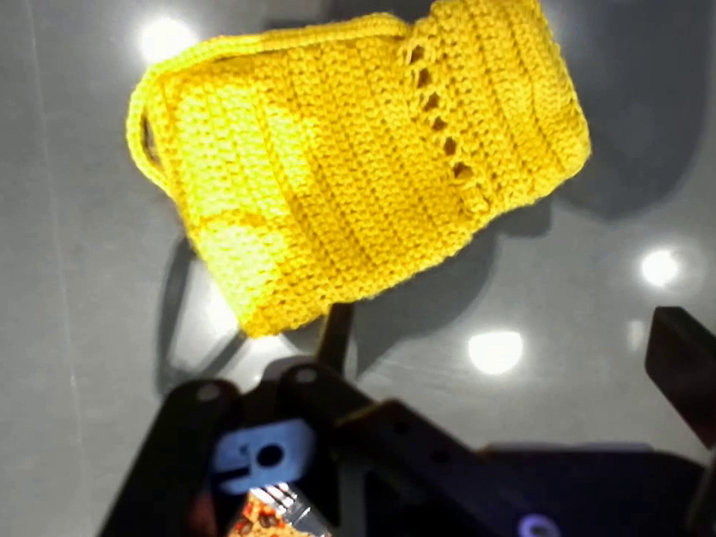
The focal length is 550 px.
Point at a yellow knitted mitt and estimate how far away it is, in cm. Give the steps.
Pixel: (344, 149)
Edge pixels: (180, 213), (561, 56)
Apparent size = √((561 − 180)² + (213 − 56)²) = 412 px
Actual size ≈ 26.2 cm
Distance from the camera = focal length × actual size / apparent size = 550 × 26.2 / 412 = 35.0 cm
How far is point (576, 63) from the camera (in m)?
0.40
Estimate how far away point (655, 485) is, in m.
0.09
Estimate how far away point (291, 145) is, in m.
0.34
